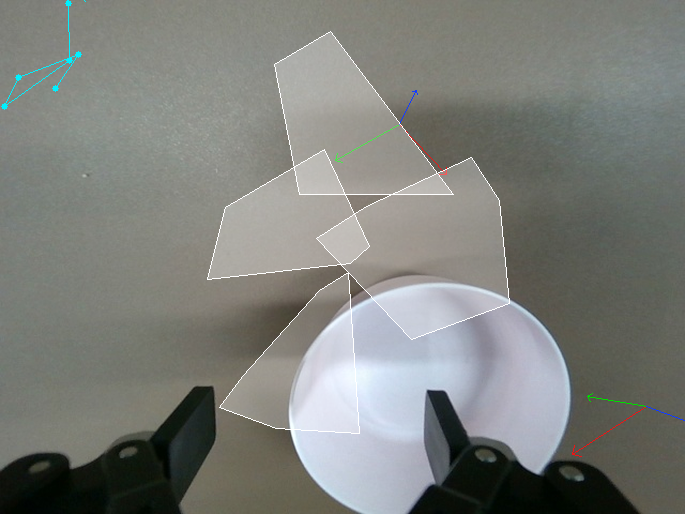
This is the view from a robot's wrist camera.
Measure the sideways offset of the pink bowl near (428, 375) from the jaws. 53mm to the right
